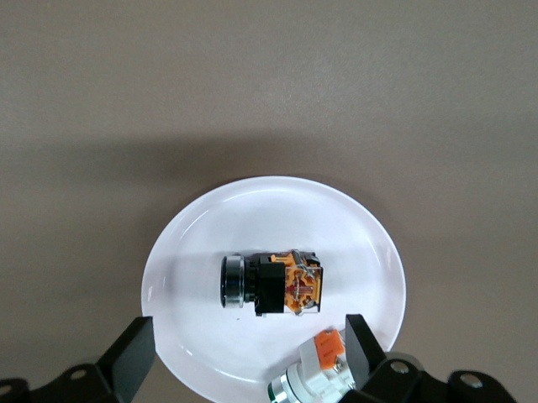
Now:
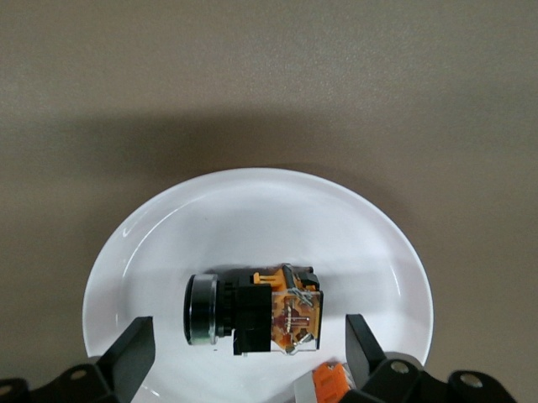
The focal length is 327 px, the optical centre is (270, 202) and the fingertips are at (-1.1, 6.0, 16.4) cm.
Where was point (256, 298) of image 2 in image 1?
[274, 272]
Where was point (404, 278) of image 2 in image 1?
[384, 260]
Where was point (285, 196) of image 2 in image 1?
[294, 197]
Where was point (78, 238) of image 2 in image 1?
[136, 230]
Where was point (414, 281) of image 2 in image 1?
[392, 264]
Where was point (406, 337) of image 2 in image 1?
[385, 303]
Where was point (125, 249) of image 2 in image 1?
[173, 238]
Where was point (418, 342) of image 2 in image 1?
[395, 309]
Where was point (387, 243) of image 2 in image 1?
[371, 233]
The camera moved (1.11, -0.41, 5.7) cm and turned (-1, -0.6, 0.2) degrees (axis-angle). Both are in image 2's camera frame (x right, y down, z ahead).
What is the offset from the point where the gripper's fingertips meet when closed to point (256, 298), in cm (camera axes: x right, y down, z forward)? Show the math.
In image 1: (274, 272)
Lens distortion: small
Without the rotation = (274, 272) rotated by (1, 0.6, -0.2) degrees = (278, 266)
Shift in y = 266 - 298 = -32 px
Pixels from centre = 266 - 202 = 64 px
Depth = (focal length · move down - pixels from centre · move ahead) / shift = (327 · (-0.41) - 64 · 5.7) / (-32) = (-134.07 - 364.8) / (-32) = -498.87 / (-32) = 15.6 cm
Right of the camera = (x - centre x) · depth / focal length = (256 - 270) · 15.6 / 327 = -0.7 cm
Down from the camera = (y - centre y) · depth / focal length = (298 - 202) · 15.6 / 327 = 4.6 cm
From the fingertips = (right, down, depth) - fingertips = (-0.7, 4.6, 15.6) - (-1.1, 6.0, 16.4) = (0.4, -1.4, -0.8) cm
Between the fingers? maybe
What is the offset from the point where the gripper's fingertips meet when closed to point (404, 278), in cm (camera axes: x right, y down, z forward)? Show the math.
In image 1: (384, 260)
Lens distortion: small
Without the rotation = (384, 260) rotated by (1, 0.6, -0.2) degrees = (388, 254)
Shift in y = 254 - 278 = -24 px
Pixels from centre = 254 - 202 = 52 px
Depth = (focal length · move down - pixels from centre · move ahead) / shift = (327 · (-0.41) - 52 · 5.7) / (-24) = (-134.07 - 296.4) / (-24) = -430.47 / (-24) = 17.9 cm
Right of the camera = (x - centre x) · depth / focal length = (404 - 270) · 17.9 / 327 = 7.3 cm
Down from the camera = (y - centre y) · depth / focal length = (278 - 202) · 17.9 / 327 = 4.2 cm
From the fingertips = (right, down, depth) - fingertips = (7.3, 4.2, 17.9) - (-1.1, 6.0, 16.4) = (8.4, -1.8, 1.5) cm
Between the fingers? no
